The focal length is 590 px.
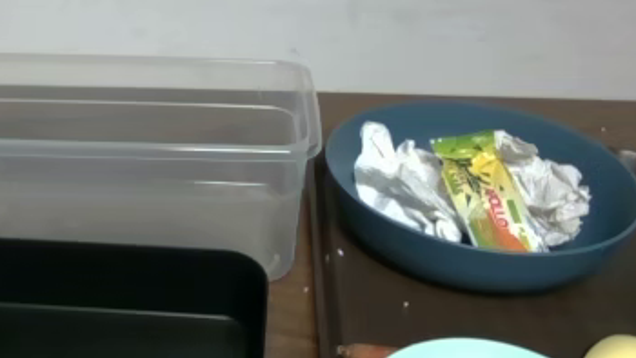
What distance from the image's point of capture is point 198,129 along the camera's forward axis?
42.6 cm

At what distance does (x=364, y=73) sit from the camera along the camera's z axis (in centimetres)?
62.5

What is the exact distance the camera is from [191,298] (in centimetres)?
33.0

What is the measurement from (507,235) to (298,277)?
0.436 ft

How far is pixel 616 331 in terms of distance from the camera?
1.157 ft

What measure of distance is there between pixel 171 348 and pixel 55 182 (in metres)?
0.108

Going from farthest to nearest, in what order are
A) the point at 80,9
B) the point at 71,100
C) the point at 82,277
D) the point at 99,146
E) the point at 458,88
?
the point at 458,88 → the point at 80,9 → the point at 71,100 → the point at 82,277 → the point at 99,146

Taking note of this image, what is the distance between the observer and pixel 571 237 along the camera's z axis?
39.3 centimetres

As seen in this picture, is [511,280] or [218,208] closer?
[218,208]

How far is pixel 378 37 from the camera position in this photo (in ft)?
1.985

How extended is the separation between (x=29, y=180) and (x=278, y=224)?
0.455 feet

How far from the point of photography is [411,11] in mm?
595

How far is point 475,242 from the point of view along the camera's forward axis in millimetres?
372

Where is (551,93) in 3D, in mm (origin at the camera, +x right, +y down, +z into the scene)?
(244, -90, 654)

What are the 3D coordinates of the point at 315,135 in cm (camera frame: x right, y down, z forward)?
(-0.3, -2.4, 32.6)

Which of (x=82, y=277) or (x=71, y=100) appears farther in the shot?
(x=71, y=100)

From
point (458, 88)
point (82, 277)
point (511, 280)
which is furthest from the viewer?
point (458, 88)

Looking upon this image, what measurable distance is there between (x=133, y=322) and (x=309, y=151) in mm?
136

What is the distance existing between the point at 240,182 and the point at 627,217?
23.8 centimetres

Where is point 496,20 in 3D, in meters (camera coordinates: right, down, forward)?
(0.174, -0.156, 0.607)

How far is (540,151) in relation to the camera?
0.459 m

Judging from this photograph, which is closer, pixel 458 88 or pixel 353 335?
pixel 353 335

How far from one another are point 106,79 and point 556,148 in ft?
1.090
